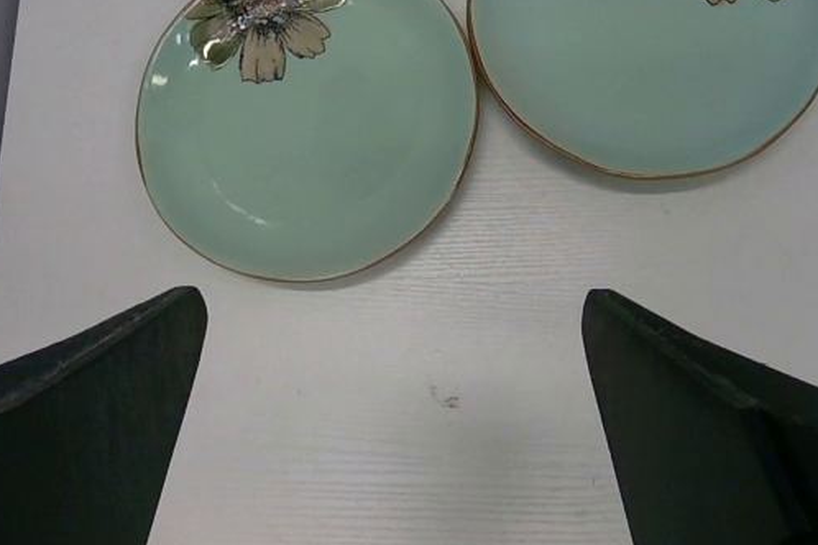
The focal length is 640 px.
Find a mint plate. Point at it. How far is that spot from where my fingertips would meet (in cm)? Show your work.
Where the fingertips would meet: at (393, 300), depth ≈ 14.9 cm
Mint plate: at (309, 135), depth ≈ 37.3 cm
Forward = object depth - fingertip depth = 37.3 - 14.9 = 22.4 cm
Right of the fingertips ≈ -5.7 cm
Down from the fingertips ≈ -7.0 cm
Straight-line distance = √(forward² + right² + down²) = √(22.4² + (-5.7)² + (-7.0)²) = 24.2 cm
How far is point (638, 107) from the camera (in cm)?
35.7
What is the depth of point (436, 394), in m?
0.345
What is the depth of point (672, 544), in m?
0.099
